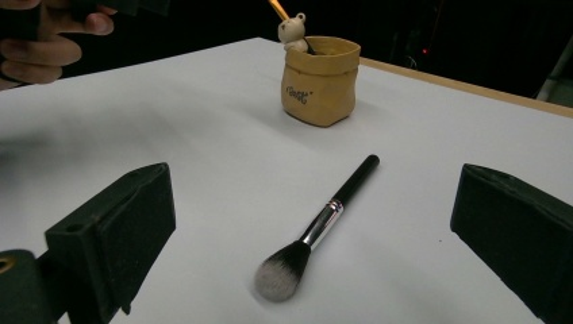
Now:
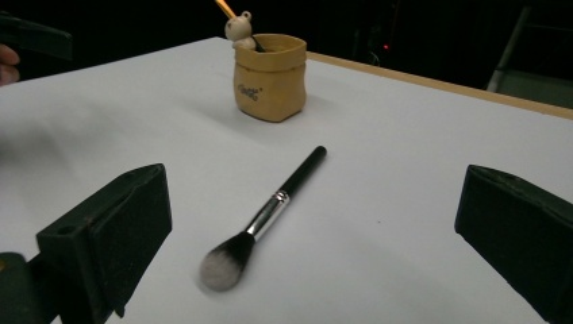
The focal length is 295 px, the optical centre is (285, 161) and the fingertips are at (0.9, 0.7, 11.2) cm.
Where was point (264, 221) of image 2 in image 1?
[319, 230]
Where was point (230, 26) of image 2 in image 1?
[284, 27]
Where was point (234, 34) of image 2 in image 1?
[287, 35]
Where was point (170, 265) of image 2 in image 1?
[224, 270]
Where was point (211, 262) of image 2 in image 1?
[268, 271]
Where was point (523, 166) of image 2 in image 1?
out of view
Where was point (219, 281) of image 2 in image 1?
[276, 291]
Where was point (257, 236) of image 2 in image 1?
[313, 246]
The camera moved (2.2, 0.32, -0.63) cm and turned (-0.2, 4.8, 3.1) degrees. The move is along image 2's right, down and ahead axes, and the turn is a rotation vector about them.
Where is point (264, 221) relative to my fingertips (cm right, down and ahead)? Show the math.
Same point in image 1: (319, 230)
Lens distortion: small
Without the rotation = (319, 230) rotated by (0.2, -4.8, -3.1) degrees = (298, 227)
Disparity in x = 298 - 264 = 34 px
Pixels from centre = 298 - 285 = 13 px
Depth = (focal length · move right - pixels from centre · move ahead) / disparity = (295 · 2.2 - 13 · (-0.63)) / 34 = (649 - (-8.19)) / 34 = 657.19 / 34 = 19.3 cm
Right of the camera = (x - centre x) · depth / focal length = (264 - 285) · 19.3 / 295 = -1.4 cm
Down from the camera = (y - centre y) · depth / focal length = (221 - 161) · 19.3 / 295 = 3.9 cm
Offset = (right, down, depth) - fingertips = (-1.4, 3.9, 19.3) - (0.9, 0.7, 11.2) = (-2.3, 3.2, 8.1) cm
Between the fingers? no
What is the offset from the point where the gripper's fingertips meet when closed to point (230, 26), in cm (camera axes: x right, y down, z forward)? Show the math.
Same point in image 1: (284, 27)
Lens distortion: small
Without the rotation = (284, 27) rotated by (0.2, -4.8, -3.1) degrees = (252, 26)
Disparity in x = 252 - 230 = 22 px
Pixels from centre = 252 - 285 = -33 px
Depth = (focal length · move right - pixels from centre · move ahead) / disparity = (295 · 2.2 - (-33) · (-0.63)) / 22 = (649 - 20.79) / 22 = 628.21 / 22 = 28.6 cm
Right of the camera ≈ -5.4 cm
Down from the camera ≈ -13.2 cm
Offset = (right, down, depth) - fingertips = (-5.4, -13.2, 28.6) - (0.9, 0.7, 11.2) = (-6.3, -13.9, 17.4) cm
Between the fingers? no
